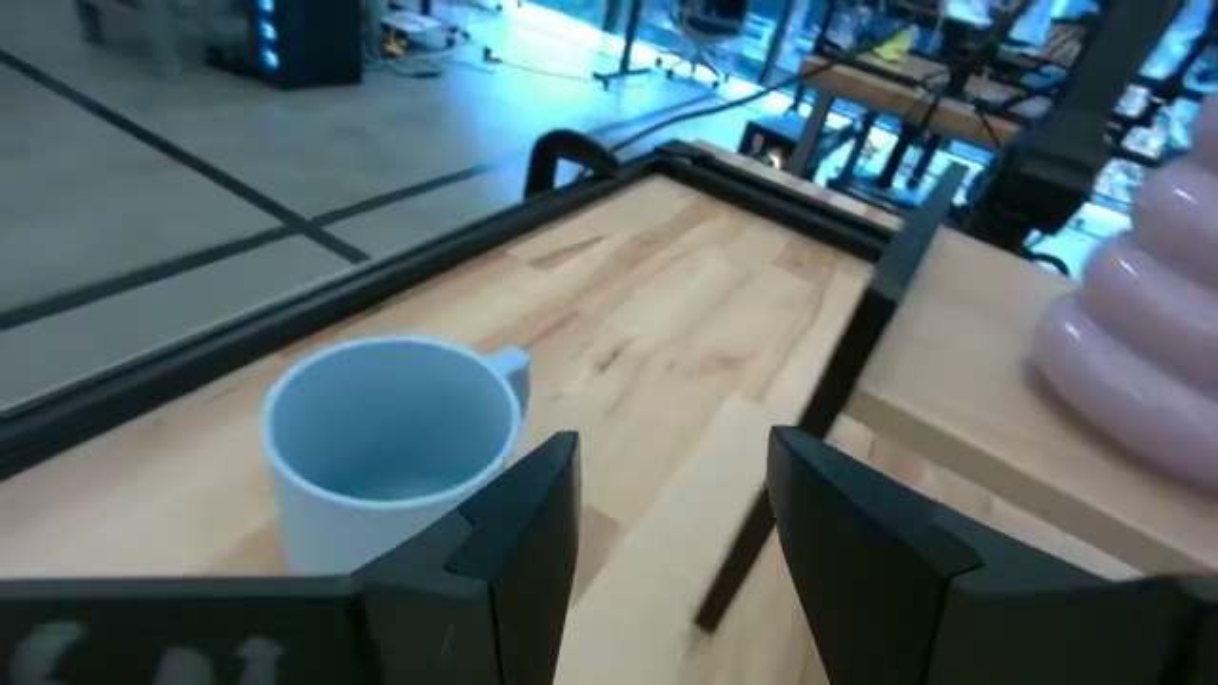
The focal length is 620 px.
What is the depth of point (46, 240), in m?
1.662
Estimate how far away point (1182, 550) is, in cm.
16.4
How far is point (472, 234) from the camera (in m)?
0.487
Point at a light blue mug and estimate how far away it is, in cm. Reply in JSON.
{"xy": [394, 410], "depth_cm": 26.3}
